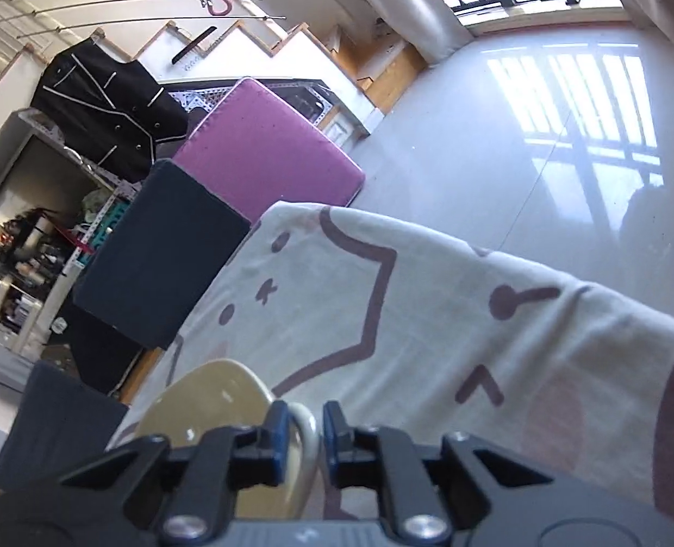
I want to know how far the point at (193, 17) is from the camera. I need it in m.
Approx. 1.54 m.
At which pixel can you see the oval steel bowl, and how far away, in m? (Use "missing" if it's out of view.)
missing
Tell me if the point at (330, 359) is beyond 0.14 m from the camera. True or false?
True.
